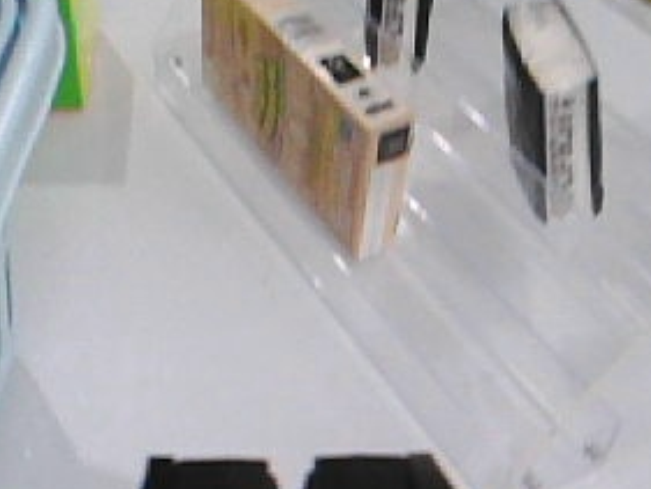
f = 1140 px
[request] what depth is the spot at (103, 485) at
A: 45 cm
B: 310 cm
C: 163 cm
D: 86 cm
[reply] A: 45 cm
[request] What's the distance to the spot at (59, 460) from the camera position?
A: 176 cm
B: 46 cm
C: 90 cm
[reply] B: 46 cm
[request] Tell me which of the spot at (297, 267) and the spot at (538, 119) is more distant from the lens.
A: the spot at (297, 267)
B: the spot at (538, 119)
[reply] A: the spot at (297, 267)
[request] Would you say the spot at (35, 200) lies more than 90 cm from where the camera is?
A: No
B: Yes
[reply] A: No
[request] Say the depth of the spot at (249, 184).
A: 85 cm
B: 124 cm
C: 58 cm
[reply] C: 58 cm
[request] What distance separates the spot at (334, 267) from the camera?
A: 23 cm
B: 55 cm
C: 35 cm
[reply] B: 55 cm
